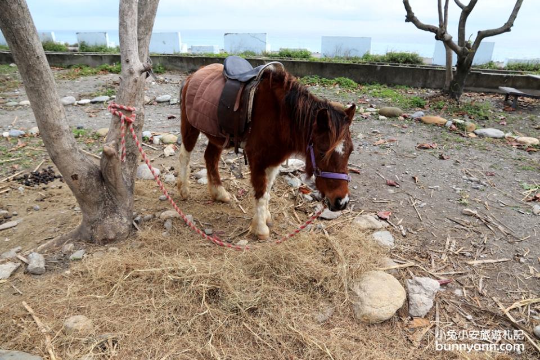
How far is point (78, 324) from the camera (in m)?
2.340
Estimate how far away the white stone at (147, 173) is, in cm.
492.2
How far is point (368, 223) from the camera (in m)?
3.918
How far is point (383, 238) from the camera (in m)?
3.645
